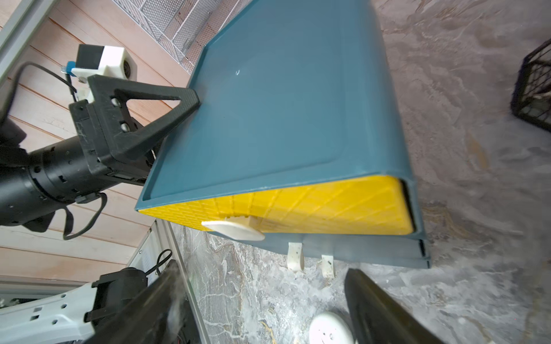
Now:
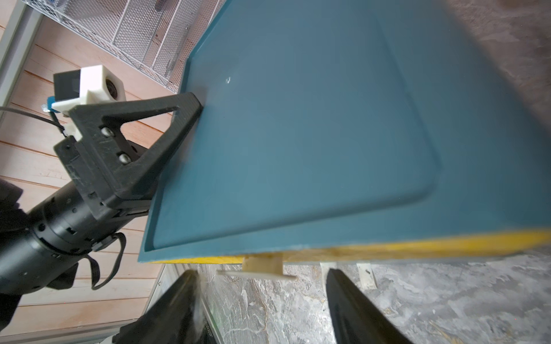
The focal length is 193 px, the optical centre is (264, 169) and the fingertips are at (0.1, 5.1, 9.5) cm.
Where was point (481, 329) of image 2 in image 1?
[421, 295]
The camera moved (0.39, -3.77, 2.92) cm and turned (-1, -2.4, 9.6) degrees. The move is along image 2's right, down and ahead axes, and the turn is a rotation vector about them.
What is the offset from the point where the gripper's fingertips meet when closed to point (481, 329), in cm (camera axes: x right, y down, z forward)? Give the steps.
Same point in image 1: (421, 295)
Lens distortion: small
Without the rotation = (421, 295) rotated by (1, 2.4, -9.6) degrees = (453, 266)
Shift in y = 266 - 329 = -63 px
Pixels from centre = 266 - 169 = 97 px
Depth = (focal length * move down - pixels from centre * move ahead) / shift = (193 * (-3.77) - 97 * 2.92) / (-63) = (-727.61 - 283.24) / (-63) = -1010.85 / (-63) = 16.0 cm
Right of the camera ~ 18.1 cm
Down from the camera ~ 12.4 cm
Offset = (right, down, depth) - fingertips = (18.1, 12.4, 16.0) - (0.1, 5.1, 9.5) = (18.0, 7.3, 6.5) cm
Between the fingers? no
